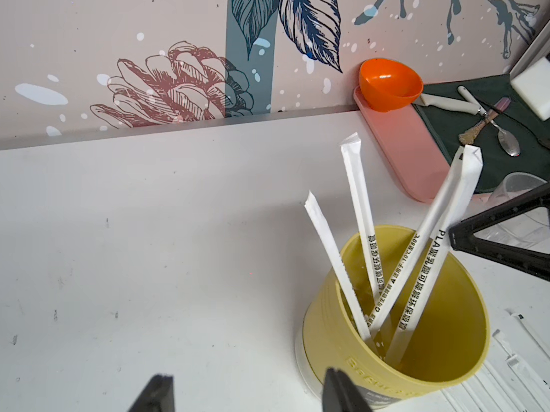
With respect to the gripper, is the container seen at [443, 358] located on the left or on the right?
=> Right
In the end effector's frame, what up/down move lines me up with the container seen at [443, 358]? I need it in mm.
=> 145 mm down
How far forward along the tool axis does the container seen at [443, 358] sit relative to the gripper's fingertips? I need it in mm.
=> 124 mm
